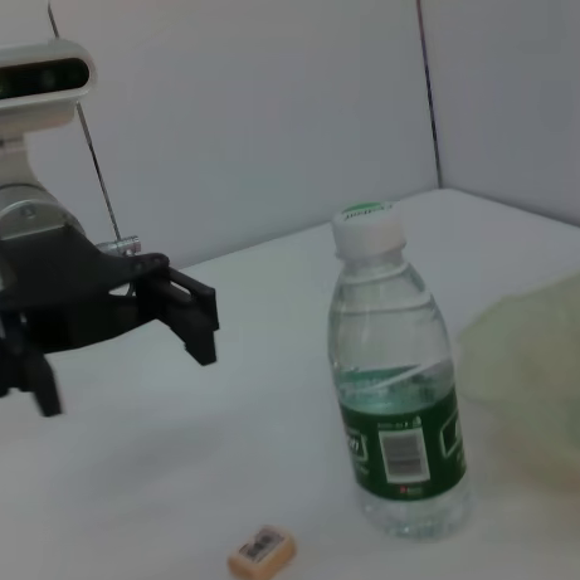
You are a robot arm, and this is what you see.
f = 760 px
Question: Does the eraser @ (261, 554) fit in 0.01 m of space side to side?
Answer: nope

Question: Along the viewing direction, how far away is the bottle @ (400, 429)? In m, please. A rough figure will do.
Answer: 0.38 m

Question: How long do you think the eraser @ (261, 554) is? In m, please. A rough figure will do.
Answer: 0.04 m

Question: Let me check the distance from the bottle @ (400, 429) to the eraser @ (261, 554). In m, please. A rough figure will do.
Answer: 0.10 m

